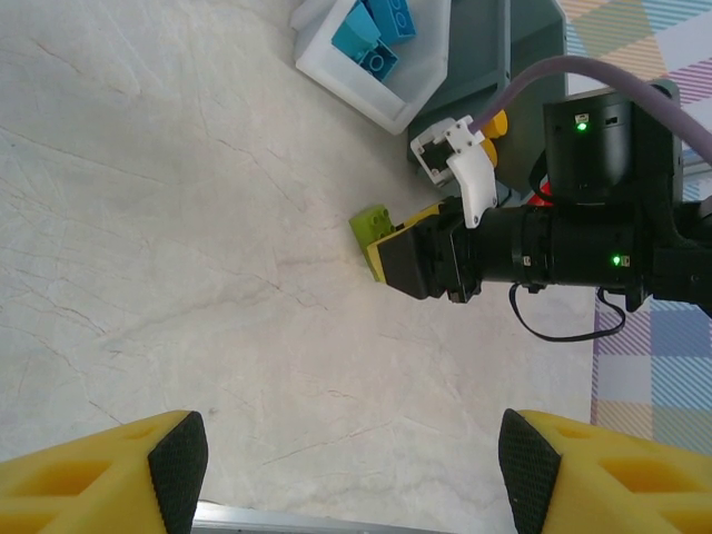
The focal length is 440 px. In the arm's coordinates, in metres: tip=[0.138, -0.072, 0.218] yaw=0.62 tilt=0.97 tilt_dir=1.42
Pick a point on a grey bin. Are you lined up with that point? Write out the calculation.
Grey bin: pixel (497, 36)
Where the gripper would land if lowered vertically: (81, 381)
Gap right in the image ≈ 0.280 m
Gap up in the image ≈ 0.298 m
Image right, in the arm's axes = (cos(yaw), sin(yaw)) = (cos(0.62), sin(0.62)) = (0.814, 0.581)
Image up, in the arm's axes = (-sin(yaw), cos(yaw)) = (-0.581, 0.814)
Move = gap right × image right + gap up × image up = 0.280 × (0.814, 0.581) + 0.298 × (-0.581, 0.814) = (0.055, 0.405) m
Goal = tip + move = (0.138, -0.072) + (0.055, 0.405) = (0.193, 0.333) m
Length of the move = √(0.055² + 0.405²) = 0.409 m
Lined up (within 0.02 m)? 0.409 ≥ 0.02, so no
